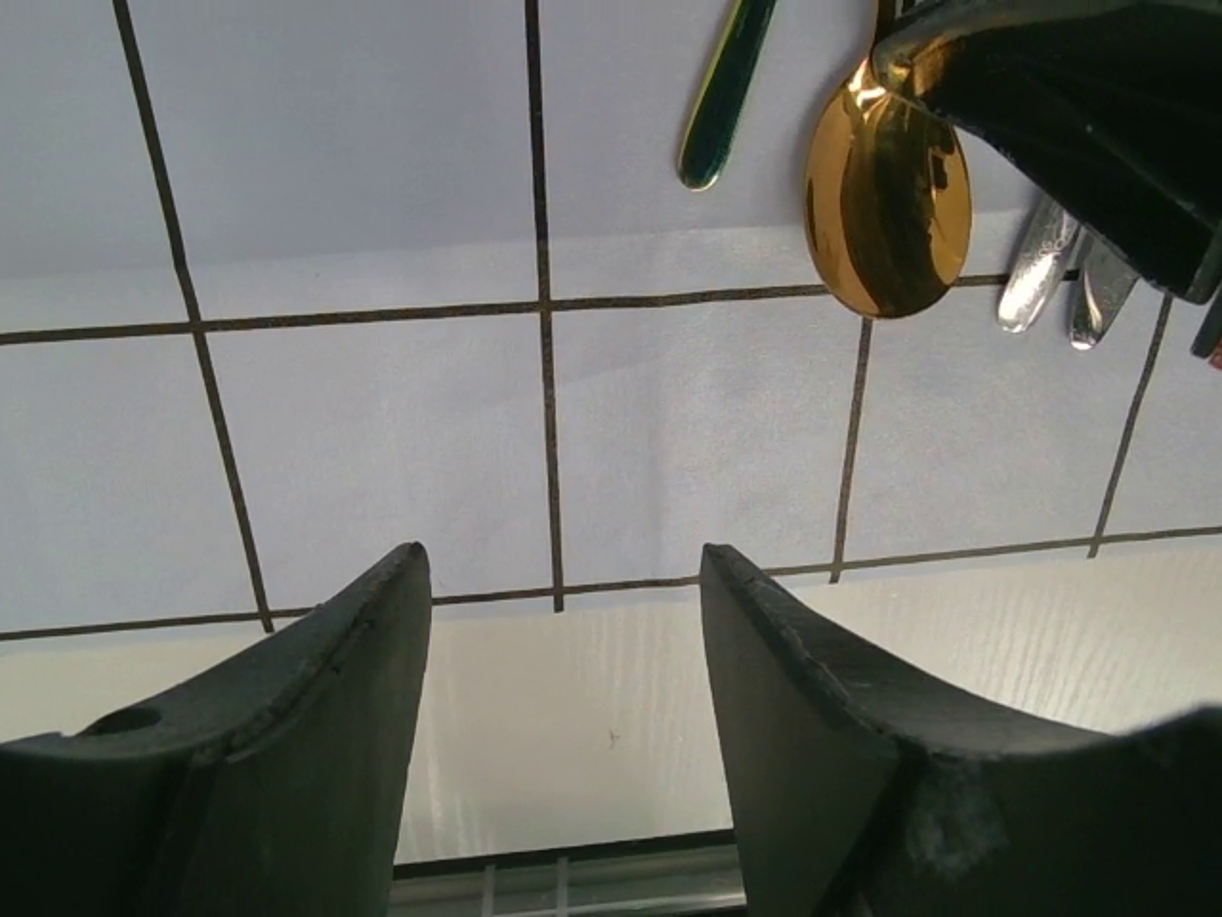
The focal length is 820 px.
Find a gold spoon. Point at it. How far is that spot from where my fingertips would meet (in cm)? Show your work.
Where the fingertips would meet: at (564, 560), depth ≈ 14.9 cm
Gold spoon: at (886, 170), depth ≈ 17.6 cm
Ahead = object depth - fingertip depth = 17.6 - 14.9 = 2.7 cm
Right of the fingertips ≈ 6.9 cm
Down from the fingertips ≈ -8.1 cm
Straight-line distance = √(ahead² + right² + down²) = √(2.7² + 6.9² + (-8.1)²) = 11.0 cm
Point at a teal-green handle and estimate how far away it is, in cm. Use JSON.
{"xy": [707, 144], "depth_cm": 18.3}
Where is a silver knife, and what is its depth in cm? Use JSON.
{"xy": [1049, 234], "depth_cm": 20.1}
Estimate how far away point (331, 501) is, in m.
0.216
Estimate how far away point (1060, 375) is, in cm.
22.1
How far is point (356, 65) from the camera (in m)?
0.171
